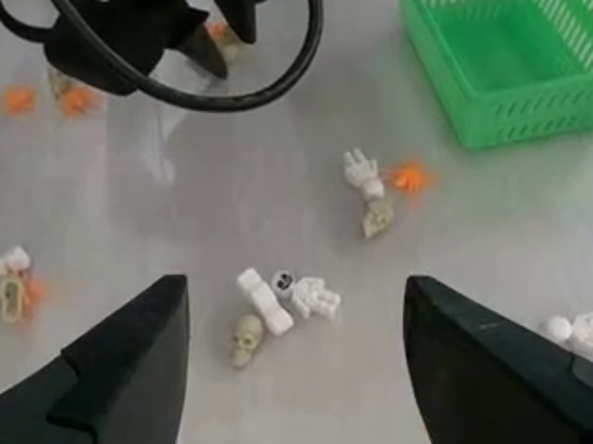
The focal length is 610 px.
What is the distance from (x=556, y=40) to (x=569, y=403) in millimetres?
387

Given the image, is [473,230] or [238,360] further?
[473,230]

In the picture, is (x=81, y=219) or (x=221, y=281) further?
(x=81, y=219)

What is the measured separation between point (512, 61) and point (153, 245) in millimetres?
255

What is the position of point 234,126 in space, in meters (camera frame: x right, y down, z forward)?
(-0.040, -0.060, 0.384)

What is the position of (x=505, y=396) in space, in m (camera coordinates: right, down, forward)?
(0.025, 0.021, 0.076)

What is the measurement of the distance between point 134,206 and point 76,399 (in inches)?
11.79

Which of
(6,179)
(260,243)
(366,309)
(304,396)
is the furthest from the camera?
(6,179)

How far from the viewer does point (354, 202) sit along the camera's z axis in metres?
0.346

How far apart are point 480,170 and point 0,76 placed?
0.335m

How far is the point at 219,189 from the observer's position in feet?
1.168

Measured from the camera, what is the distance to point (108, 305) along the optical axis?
1.038 ft

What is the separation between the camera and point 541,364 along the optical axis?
76 mm

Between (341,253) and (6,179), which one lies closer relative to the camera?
(341,253)

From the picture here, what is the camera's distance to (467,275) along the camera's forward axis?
31.6 cm

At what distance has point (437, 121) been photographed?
37.6 cm

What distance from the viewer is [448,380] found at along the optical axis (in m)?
0.091

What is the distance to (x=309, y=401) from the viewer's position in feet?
0.932

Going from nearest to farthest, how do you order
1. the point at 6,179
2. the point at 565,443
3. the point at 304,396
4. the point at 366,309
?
the point at 565,443 < the point at 304,396 < the point at 366,309 < the point at 6,179

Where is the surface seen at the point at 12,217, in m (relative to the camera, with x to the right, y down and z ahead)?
(-0.169, -0.003, 0.352)

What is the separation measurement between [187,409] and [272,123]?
18.2 cm

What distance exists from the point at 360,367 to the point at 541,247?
0.376 ft

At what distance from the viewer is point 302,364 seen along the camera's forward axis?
11.58 inches
